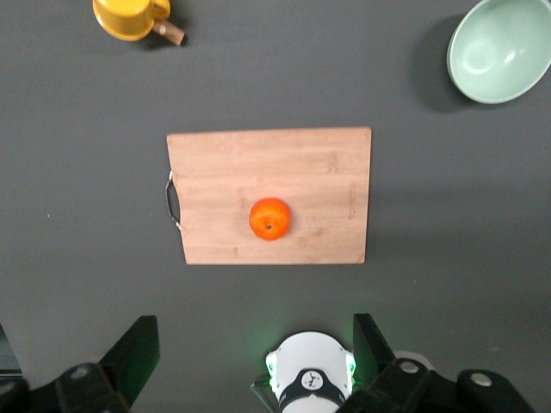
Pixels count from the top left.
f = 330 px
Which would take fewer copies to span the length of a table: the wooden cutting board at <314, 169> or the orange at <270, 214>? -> The wooden cutting board.
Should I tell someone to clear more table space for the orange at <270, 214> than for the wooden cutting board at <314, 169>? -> No.
